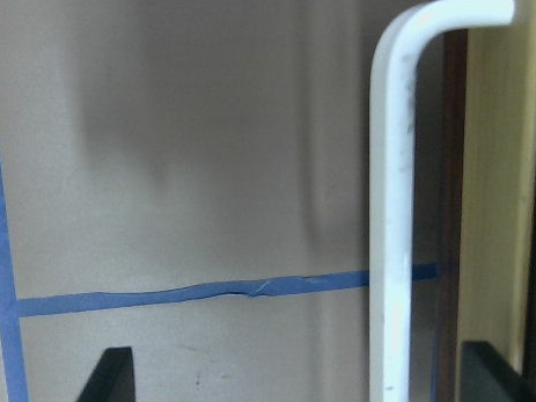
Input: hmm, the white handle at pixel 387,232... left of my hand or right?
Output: right
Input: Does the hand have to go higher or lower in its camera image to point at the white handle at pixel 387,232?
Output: up
